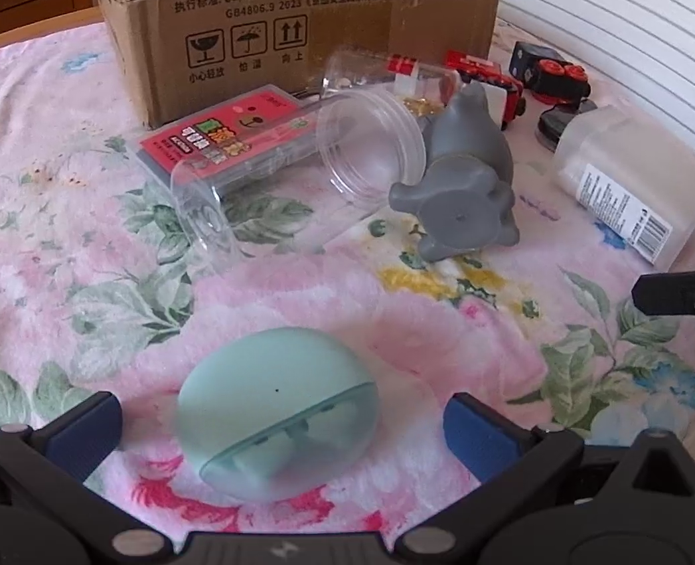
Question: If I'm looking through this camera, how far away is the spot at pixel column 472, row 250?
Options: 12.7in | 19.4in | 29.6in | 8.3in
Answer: 8.3in

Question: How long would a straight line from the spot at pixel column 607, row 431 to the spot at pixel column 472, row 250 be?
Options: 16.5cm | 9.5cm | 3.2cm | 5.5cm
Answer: 9.5cm

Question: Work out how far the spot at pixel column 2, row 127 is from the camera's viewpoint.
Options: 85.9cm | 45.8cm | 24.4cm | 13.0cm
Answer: 24.4cm

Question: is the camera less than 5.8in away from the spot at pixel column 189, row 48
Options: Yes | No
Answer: No

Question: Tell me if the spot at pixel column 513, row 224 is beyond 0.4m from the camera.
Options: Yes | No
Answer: No

